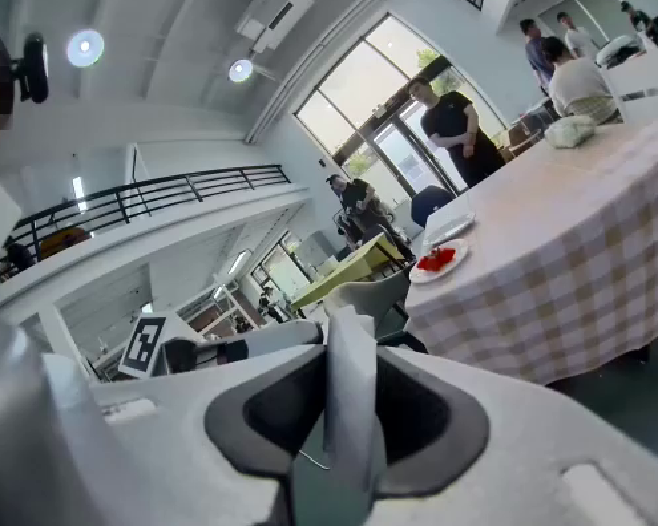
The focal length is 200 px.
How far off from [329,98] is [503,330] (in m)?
5.681

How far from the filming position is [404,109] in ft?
11.723

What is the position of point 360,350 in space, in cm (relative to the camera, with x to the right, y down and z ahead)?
(1.4, 4.0, 8.9)

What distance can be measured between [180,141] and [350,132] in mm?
3912

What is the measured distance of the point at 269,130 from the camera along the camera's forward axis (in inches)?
192.26

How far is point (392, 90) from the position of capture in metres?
3.455

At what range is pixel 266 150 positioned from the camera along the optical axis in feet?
16.964

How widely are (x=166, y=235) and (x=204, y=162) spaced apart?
6.511 ft

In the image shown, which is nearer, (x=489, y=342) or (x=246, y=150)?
(x=489, y=342)

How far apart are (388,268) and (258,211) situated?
9.802ft

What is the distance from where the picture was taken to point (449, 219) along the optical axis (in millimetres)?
603

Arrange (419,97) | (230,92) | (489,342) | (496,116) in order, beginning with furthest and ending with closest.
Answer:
(230,92) → (496,116) → (419,97) → (489,342)

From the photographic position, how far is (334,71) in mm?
3719

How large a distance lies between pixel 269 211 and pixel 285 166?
5.674 feet

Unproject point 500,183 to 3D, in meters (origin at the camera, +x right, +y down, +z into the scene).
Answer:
(0.565, -0.256, 0.495)

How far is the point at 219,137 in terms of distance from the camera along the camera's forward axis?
4.161 metres

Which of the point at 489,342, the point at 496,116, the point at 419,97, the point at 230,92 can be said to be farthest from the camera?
the point at 230,92

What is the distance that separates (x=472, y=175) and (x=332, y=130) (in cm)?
410.9

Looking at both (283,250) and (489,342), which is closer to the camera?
(489,342)

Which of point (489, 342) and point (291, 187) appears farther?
point (291, 187)

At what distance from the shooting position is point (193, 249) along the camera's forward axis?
12.046 ft

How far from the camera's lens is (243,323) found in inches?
116.99

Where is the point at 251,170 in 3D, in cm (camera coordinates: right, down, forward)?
(-190.8, -220.0, 446.3)
